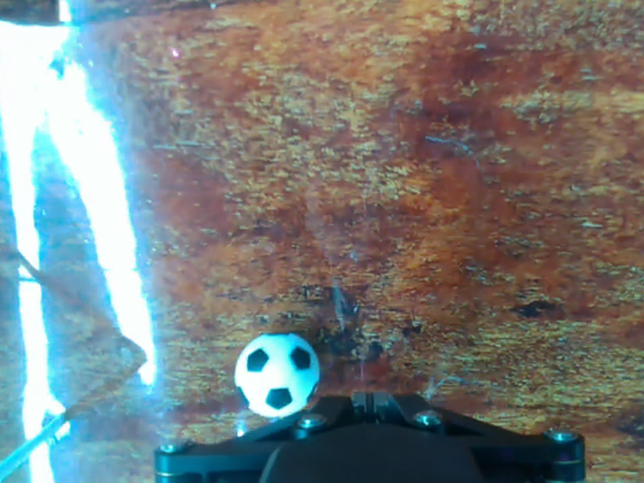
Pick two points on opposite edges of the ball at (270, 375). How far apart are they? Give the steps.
True span ≈ 3.5 cm
Edge pixels: (234, 375), (319, 375)
Span in pixels = 319 − 234 = 85 px
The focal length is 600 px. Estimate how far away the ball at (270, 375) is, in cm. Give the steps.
Distance = focal length × true span ÷ span in pixels = 600 × 3.5 ÷ 85 = 24.7 cm
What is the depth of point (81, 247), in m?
0.27
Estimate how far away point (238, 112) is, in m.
0.26
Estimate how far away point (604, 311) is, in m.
0.26
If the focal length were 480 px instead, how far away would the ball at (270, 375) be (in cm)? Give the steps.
Distance = focal length × true span ÷ span in pixels = 480 × 3.5 ÷ 85 = 19.8 cm
